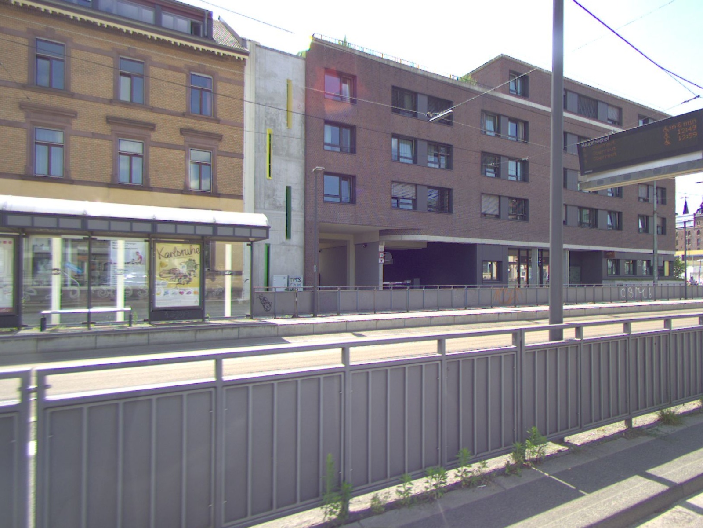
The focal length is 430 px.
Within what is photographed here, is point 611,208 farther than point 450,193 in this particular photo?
Yes

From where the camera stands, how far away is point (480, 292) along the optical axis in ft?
58.4

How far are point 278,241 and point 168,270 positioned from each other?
11.9m

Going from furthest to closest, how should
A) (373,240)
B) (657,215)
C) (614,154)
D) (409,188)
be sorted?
(657,215) > (373,240) > (409,188) > (614,154)

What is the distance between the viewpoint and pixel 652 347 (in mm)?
3989

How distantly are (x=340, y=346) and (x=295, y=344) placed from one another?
1.08 metres

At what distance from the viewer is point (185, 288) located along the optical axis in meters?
12.6

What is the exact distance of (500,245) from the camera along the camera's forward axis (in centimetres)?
3145

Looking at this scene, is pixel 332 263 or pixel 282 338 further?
pixel 332 263

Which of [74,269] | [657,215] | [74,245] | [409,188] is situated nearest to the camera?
[74,269]

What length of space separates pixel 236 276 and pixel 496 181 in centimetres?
1977

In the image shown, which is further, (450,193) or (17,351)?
(450,193)

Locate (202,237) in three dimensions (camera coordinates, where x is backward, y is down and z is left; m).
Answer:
(-12.61, -0.72, 4.20)

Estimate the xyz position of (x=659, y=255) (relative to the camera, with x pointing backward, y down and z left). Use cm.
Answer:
(-4149, -84, -3103)

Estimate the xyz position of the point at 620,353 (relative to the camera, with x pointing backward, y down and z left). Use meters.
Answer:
(-3.75, 0.77, -2.43)

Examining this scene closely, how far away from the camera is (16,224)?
9579 millimetres

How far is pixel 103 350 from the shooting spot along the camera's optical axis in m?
9.45

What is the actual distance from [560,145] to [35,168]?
2274cm

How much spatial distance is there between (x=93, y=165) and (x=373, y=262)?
16724mm

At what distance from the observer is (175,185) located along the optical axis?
2177cm

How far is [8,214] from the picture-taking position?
31.3 ft

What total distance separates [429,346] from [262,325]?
14.6 feet

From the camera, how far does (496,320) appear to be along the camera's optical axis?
14473 millimetres
